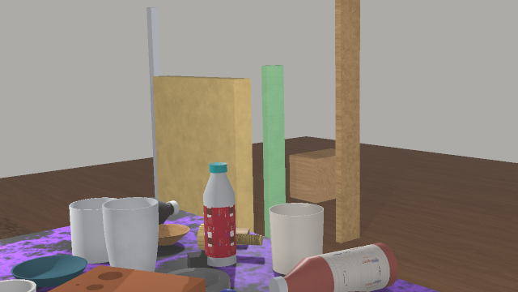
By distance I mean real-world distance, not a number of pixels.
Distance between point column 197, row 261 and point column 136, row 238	122 mm
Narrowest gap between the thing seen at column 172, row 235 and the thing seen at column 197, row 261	118 mm
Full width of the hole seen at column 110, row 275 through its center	34 mm
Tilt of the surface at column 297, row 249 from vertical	3°
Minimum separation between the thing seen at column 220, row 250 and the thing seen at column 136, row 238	89 mm
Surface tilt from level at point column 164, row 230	41°
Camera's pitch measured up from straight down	82°
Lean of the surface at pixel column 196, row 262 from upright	0°
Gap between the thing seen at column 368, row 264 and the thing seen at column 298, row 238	66 mm
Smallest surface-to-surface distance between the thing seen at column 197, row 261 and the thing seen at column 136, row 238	54 mm
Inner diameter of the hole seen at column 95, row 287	22 mm
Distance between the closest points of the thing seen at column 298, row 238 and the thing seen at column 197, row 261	105 mm
